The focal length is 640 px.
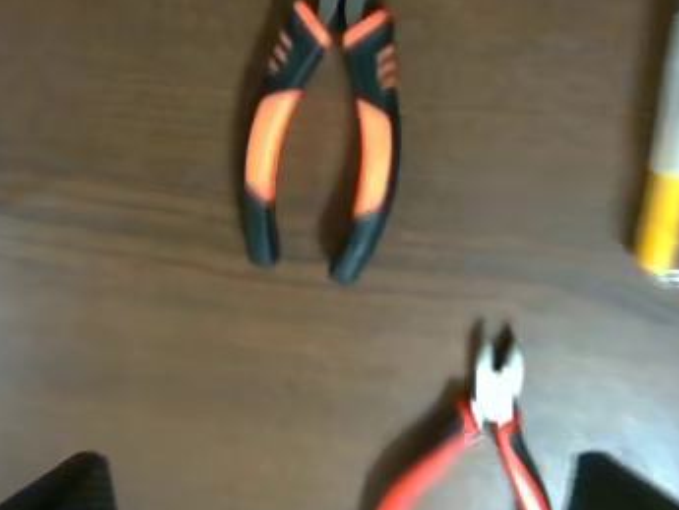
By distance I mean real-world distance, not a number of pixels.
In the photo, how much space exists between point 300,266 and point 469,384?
0.080m

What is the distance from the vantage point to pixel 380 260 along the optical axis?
239 mm

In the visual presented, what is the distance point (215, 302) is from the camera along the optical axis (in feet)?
0.818

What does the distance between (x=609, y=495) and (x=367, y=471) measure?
0.193m

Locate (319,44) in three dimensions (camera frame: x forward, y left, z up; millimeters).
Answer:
(205, 6, 68)

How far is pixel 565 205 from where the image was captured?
8.94 inches

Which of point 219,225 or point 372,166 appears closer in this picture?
point 372,166

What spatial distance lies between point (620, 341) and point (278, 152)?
0.472ft

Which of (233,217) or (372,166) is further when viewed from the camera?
(233,217)

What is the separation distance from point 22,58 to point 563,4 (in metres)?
0.192

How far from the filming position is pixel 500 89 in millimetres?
219

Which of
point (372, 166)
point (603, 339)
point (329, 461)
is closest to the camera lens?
point (372, 166)

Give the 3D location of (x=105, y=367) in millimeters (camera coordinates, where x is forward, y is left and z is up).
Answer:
(262, 96, -46)

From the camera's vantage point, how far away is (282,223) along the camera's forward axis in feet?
0.783

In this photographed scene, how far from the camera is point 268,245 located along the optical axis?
227 millimetres

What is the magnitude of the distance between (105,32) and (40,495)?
191 millimetres

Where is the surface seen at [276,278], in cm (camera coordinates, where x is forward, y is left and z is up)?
(24.4, 2.4, -0.9)

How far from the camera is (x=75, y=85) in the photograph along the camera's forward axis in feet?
0.762

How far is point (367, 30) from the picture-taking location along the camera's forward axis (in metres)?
0.202

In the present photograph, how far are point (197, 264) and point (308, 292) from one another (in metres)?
0.044

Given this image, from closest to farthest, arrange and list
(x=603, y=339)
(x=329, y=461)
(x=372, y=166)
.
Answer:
1. (x=372, y=166)
2. (x=603, y=339)
3. (x=329, y=461)

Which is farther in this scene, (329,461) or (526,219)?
(329,461)

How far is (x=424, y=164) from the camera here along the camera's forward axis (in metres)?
0.228
